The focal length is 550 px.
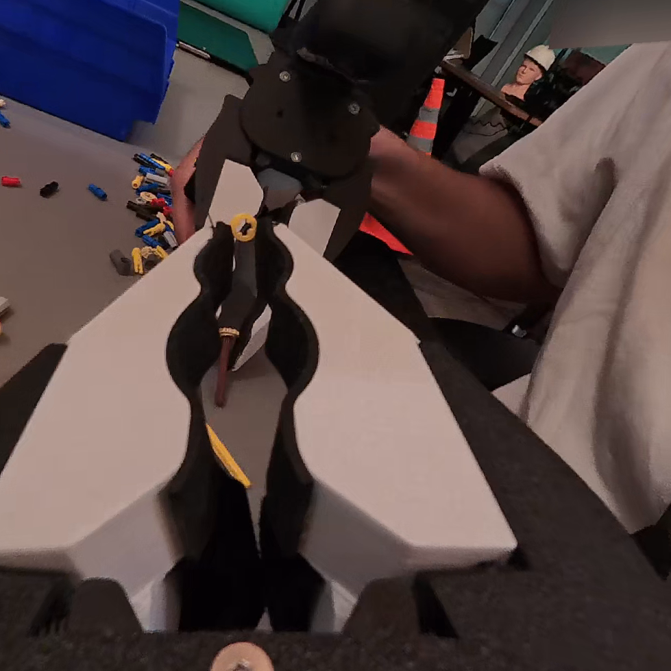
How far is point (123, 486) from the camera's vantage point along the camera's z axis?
6.9cm

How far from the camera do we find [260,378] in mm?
297

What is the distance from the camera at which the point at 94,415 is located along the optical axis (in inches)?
3.08

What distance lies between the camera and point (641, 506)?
311 mm

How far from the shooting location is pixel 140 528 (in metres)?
0.066

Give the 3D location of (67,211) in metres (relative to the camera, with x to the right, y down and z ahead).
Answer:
(-0.171, -0.079, 0.320)

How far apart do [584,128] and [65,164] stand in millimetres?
367

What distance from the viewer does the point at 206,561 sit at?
203 mm

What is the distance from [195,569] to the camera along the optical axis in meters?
0.199

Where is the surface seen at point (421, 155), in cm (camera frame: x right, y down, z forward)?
(5.7, -13.1, 40.0)

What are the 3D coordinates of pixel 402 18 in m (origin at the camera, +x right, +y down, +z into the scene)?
(0.023, -0.122, 0.208)

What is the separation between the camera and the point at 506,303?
1621 mm

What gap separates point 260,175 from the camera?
0.966 ft
